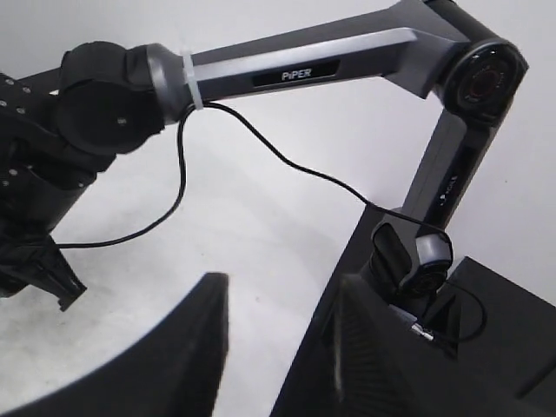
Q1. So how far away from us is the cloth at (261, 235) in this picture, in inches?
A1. 26.3 inches.

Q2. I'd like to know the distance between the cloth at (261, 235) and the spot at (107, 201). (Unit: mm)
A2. 231 millimetres.

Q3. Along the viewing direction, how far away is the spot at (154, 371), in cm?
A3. 7.0 centimetres.

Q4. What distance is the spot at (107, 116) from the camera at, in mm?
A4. 307 millimetres.

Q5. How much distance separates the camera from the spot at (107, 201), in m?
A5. 0.610 metres.

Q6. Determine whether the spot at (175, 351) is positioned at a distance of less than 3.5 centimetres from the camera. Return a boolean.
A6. False

